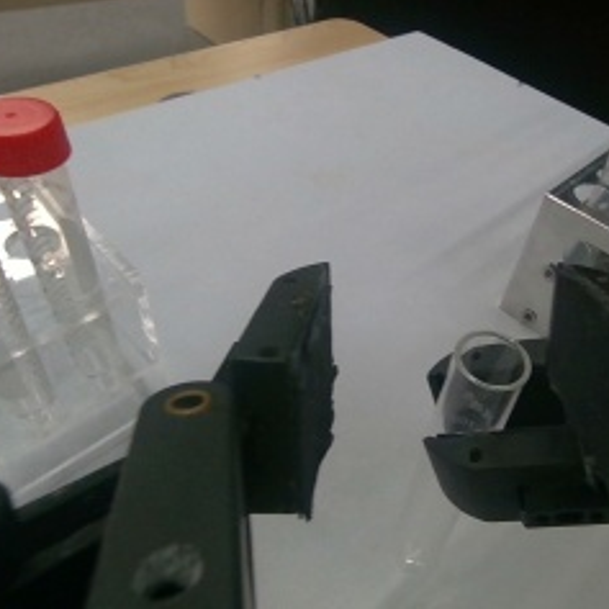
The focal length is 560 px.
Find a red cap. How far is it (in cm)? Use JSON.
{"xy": [16, 134], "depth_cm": 13.0}
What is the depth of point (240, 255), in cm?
29.7
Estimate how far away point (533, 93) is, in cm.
49.1
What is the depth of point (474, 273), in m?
0.312
